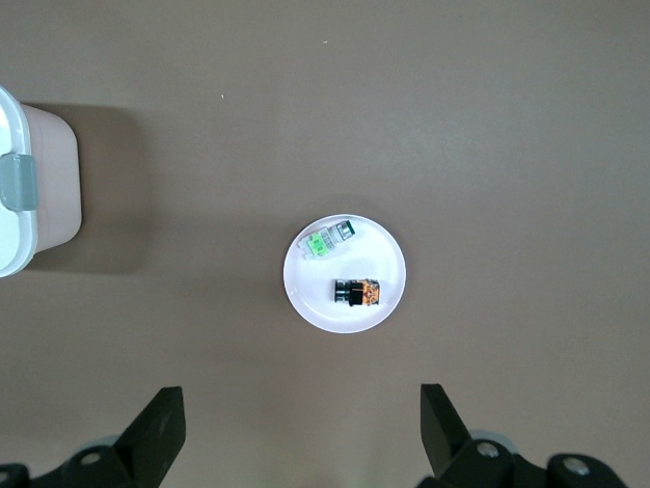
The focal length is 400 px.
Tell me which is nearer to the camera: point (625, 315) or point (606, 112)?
point (606, 112)

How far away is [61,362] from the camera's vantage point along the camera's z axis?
0.673 metres

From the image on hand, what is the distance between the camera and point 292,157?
0.599 meters

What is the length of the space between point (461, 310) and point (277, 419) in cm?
35.2

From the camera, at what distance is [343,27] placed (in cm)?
56.5

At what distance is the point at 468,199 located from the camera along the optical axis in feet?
1.953

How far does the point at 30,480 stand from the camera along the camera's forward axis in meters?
0.104

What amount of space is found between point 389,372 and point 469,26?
0.528 m

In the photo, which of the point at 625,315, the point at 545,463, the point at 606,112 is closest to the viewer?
the point at 606,112

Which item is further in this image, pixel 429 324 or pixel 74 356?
pixel 74 356

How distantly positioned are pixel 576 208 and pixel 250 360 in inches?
21.87

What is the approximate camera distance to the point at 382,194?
23.66 inches

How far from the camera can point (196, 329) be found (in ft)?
2.136

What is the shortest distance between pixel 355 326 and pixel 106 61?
0.542m

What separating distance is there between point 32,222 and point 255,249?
285 mm

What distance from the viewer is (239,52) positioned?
1.896 ft

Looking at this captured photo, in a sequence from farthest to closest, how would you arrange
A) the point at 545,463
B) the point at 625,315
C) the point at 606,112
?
1. the point at 545,463
2. the point at 625,315
3. the point at 606,112

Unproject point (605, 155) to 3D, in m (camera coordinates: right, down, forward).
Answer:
(0.407, -0.128, 0.574)

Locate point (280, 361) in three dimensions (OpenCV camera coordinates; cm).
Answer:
(-7.2, 19.2, 65.3)

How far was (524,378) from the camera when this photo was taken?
63.6 centimetres

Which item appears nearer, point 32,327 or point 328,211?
point 328,211

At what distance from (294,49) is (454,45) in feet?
0.741

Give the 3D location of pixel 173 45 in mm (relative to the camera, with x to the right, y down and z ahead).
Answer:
(-219, -288, 581)
